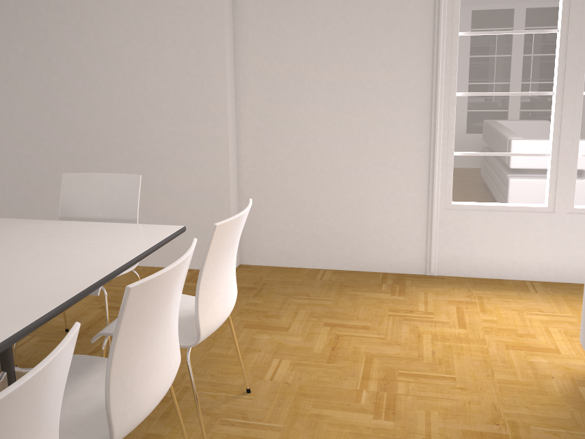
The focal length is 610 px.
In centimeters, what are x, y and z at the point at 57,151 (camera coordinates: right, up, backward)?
(-183, 53, -466)

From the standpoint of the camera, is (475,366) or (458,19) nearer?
(475,366)

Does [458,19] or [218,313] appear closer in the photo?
[218,313]

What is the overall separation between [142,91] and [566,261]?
325cm

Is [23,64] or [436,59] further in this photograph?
[23,64]

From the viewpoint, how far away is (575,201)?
420 centimetres

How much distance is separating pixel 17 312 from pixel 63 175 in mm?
1605

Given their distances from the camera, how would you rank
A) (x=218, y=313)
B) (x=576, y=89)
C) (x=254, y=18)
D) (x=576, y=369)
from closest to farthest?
(x=218, y=313) → (x=576, y=369) → (x=576, y=89) → (x=254, y=18)

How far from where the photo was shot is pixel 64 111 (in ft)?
15.0

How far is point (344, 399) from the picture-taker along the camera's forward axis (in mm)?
2774

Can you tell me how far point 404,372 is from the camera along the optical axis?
3.02 meters

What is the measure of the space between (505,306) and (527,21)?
1.86 metres

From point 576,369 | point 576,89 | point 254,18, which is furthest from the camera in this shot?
point 254,18

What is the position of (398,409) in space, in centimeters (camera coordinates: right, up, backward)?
(46, -83, -269)

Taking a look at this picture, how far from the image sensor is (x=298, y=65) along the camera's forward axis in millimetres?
4318

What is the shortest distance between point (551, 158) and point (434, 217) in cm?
86

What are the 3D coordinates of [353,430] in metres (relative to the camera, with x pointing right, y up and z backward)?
(0.25, -0.87, -2.54)

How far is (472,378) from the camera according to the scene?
2960 mm

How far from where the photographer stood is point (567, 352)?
3228 mm

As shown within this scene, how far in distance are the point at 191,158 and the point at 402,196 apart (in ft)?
5.13

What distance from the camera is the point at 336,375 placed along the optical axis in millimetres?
3000

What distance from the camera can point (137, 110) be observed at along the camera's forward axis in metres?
4.45

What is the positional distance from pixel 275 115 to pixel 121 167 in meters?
1.25
